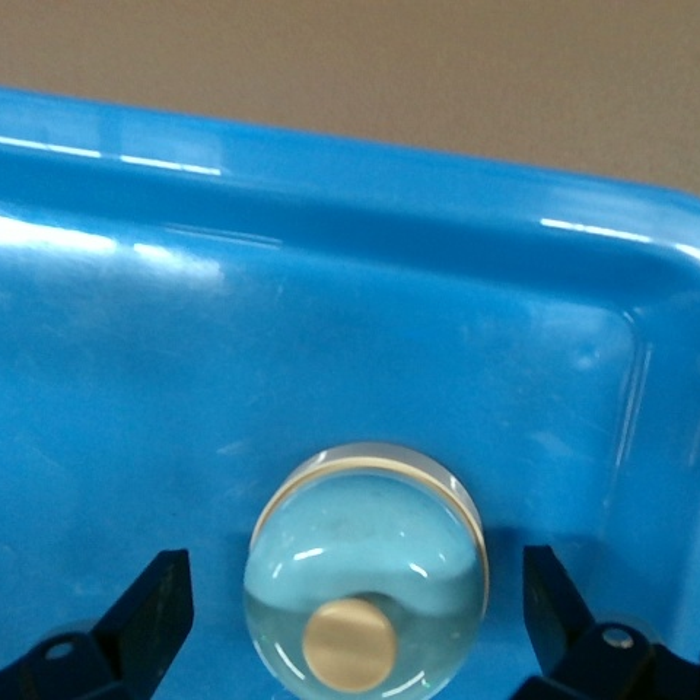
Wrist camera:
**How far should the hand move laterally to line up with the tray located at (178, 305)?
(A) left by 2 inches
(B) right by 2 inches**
(A)

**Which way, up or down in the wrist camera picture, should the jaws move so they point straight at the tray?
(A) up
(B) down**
(A)

